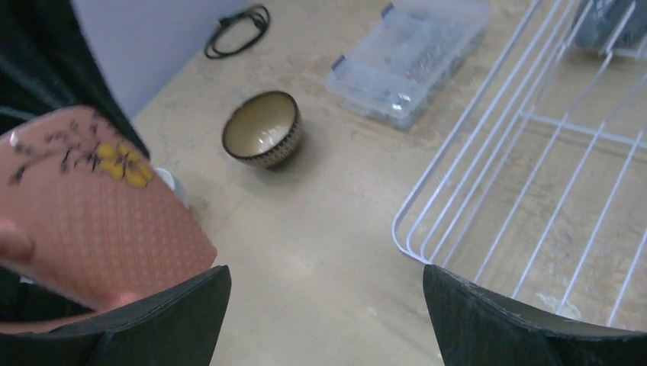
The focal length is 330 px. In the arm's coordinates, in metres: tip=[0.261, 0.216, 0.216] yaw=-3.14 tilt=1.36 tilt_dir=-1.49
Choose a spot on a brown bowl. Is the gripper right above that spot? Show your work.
Brown bowl: pixel (263, 126)
Spot straight below the gripper: (402, 343)
Error right in the image ≈ -0.156 m
Error up in the image ≈ 0.294 m
Image right, in the arm's axes = (cos(yaw), sin(yaw)) = (cos(-3.14), sin(-3.14)) = (-1.000, -0.002)
Image up, in the arm's axes = (-sin(yaw), cos(yaw)) = (0.002, -1.000)
Move = error right × image right + error up × image up = -0.156 × (-1.000, -0.002) + 0.294 × (0.002, -1.000) = (0.157, -0.294) m
Target = tip + move = (0.261, 0.216) + (0.157, -0.294) = (0.418, -0.078) m
Length of the move = √(0.157² + (-0.294)²) = 0.333 m
Lined up (within 0.02 m)? 0.333 ≥ 0.02, so no
